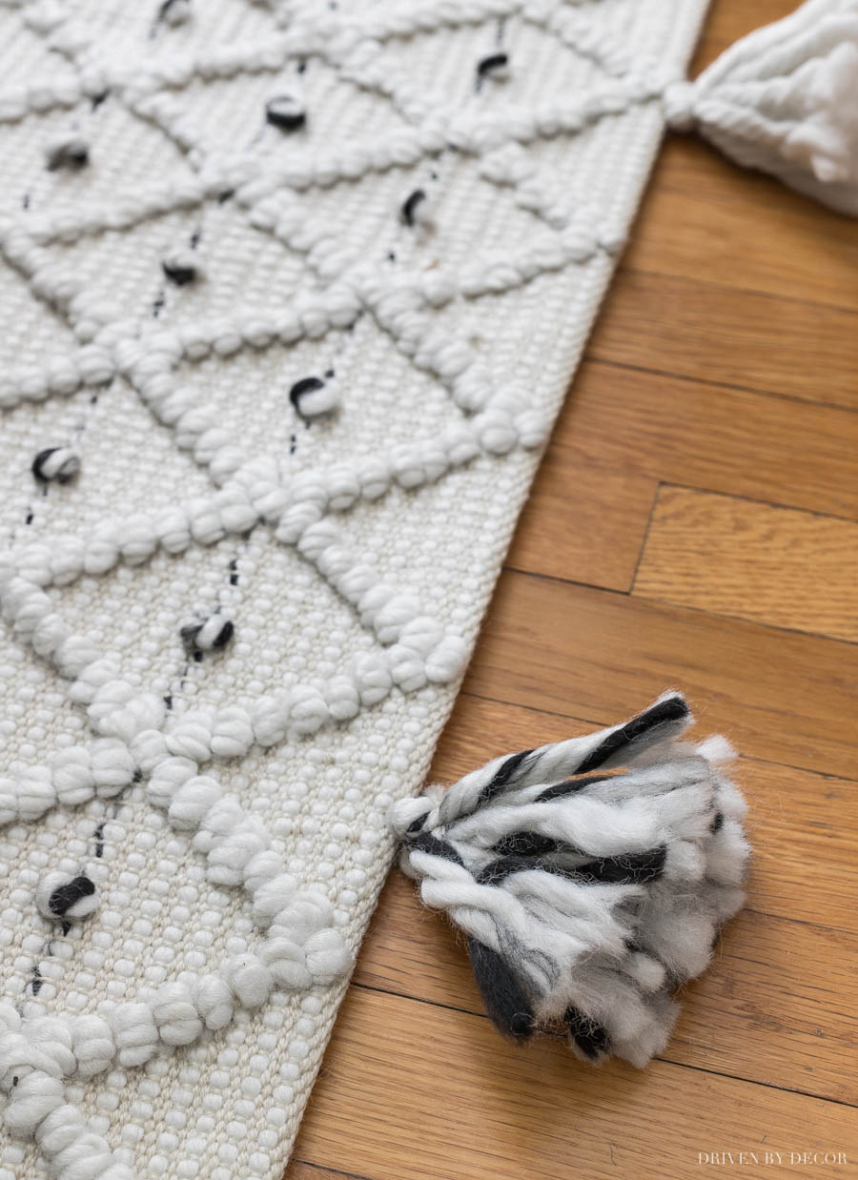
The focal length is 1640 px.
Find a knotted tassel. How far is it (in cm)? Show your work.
Location: (585, 877)
Opposite edges: (482, 997), (709, 739)
Size in pixels = √((709 − 482)² + (997 − 739)²) = 344 px
Real size ≈ 13.5 cm
Depth = focal length × real size / size in pixels = 1640 × 13.5 / 344 = 64.4 cm
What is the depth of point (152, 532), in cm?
71.4
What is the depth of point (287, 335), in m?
0.76
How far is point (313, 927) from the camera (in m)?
0.65
